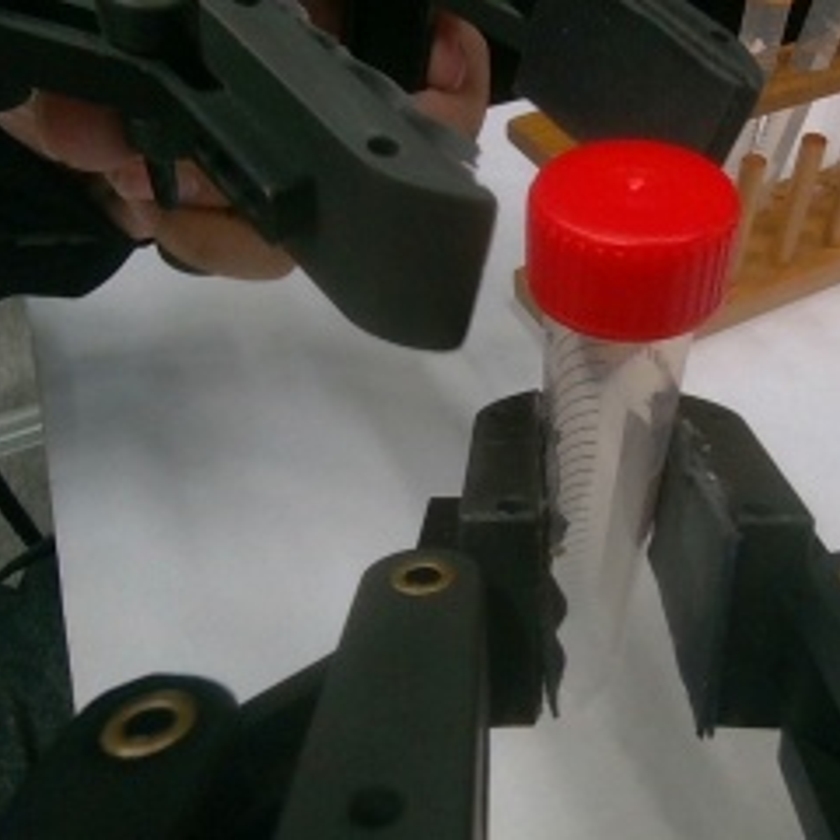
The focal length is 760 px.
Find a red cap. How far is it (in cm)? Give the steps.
Position in the image: (631, 239)
Edges: (526, 241), (733, 241)
Apparent span = 733 - 526 = 207 px
Physical span ≈ 1.6 cm
Depth = focal length × physical span / apparent span = 760 × 1.6 / 207 = 5.9 cm
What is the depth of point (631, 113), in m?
0.11
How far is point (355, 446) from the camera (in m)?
0.29
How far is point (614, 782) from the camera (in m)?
0.20
